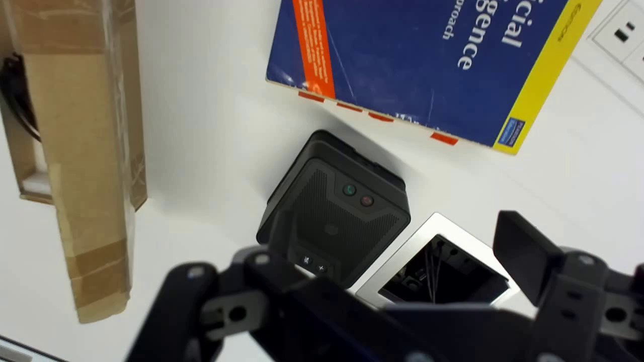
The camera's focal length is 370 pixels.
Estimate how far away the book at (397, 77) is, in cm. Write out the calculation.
True size: about 24.7 cm
Edges: (266, 77), (557, 77)
Apparent size = 557 - 266 = 291 px
Distance from the camera = focal length * true size / apparent size = 370 * 24.7 / 291 = 31.4 cm
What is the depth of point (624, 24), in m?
0.330
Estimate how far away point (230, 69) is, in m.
0.370
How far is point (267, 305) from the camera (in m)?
0.109
